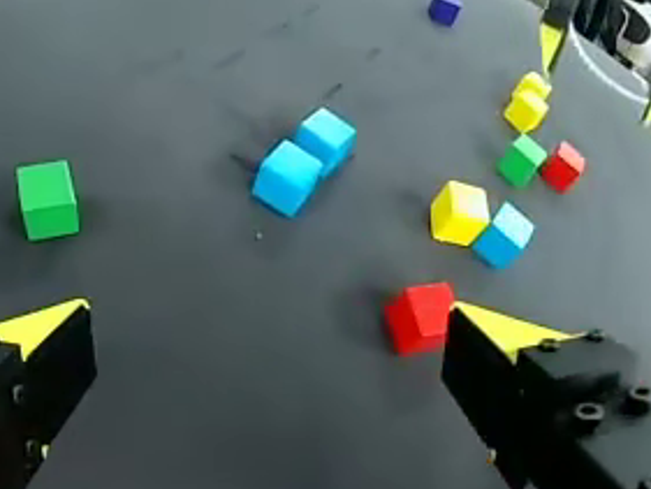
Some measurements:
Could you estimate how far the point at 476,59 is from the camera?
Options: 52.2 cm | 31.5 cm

52.2 cm

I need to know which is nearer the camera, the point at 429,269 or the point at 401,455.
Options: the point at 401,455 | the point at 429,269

the point at 401,455

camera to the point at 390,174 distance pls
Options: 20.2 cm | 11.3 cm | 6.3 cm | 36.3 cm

36.3 cm

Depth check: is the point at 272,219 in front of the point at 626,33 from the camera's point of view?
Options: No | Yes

Yes

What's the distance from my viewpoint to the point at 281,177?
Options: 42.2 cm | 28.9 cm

28.9 cm

